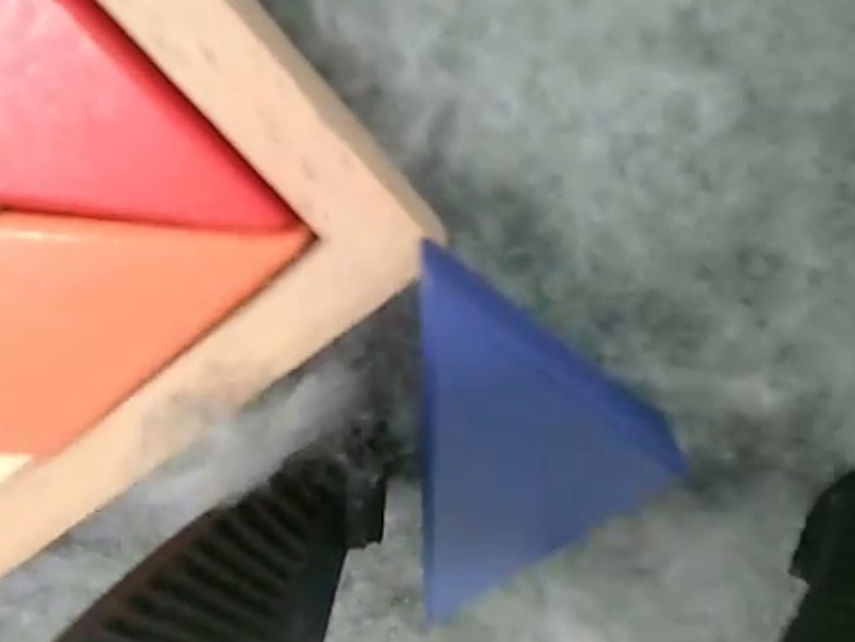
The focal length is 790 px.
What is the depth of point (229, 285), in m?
0.09
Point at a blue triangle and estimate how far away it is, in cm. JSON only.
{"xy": [526, 421], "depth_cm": 9.3}
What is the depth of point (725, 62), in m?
0.09
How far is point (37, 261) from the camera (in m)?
0.09
